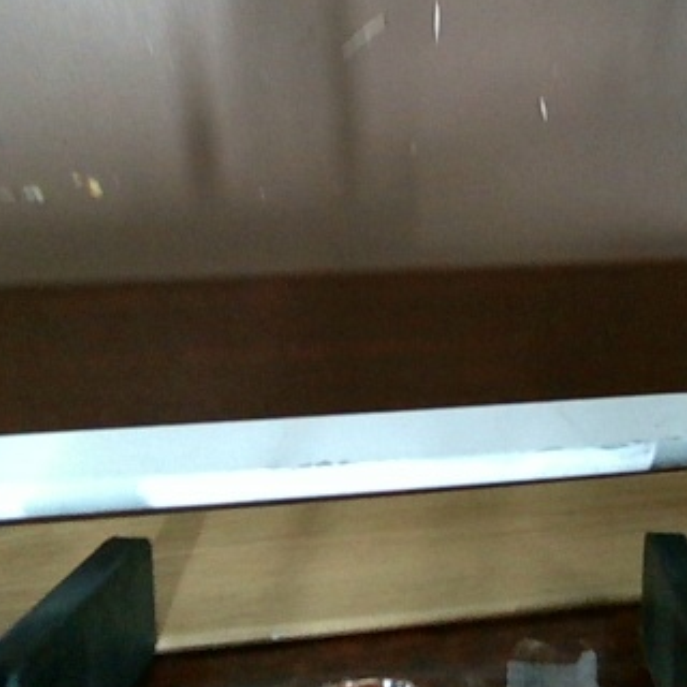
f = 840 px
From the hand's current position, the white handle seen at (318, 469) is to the left.
